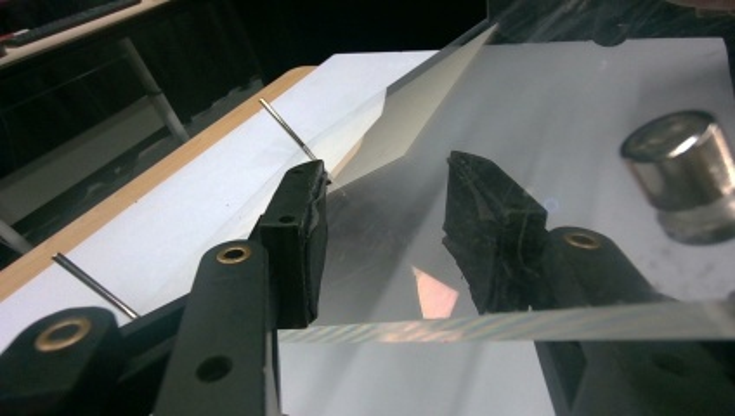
> Which sits in front relative to the camera, the surface at (16, 118) or the surface at (215, 44)?
surface at (16, 118)
> camera to the surface at (184, 45) distance pls
In feet, please. Digits only.
7.0
> The surface at (184, 45) is how far from the surface at (188, 127)? In feet, please. Digits only.
1.5
> need distance the surface at (16, 118) to the surface at (94, 250)
In feet, please. Digits only.
5.1
> I want to know how far the surface at (94, 250) is from the camera. In feet, please. Digits only.
1.2
> Does the surface at (9, 250) appear closer to the camera than the surface at (188, 127) in this picture? Answer yes or no.
Yes.
> Less than 2ft between the lens and the surface at (21, 300)? Answer yes or no.
Yes.
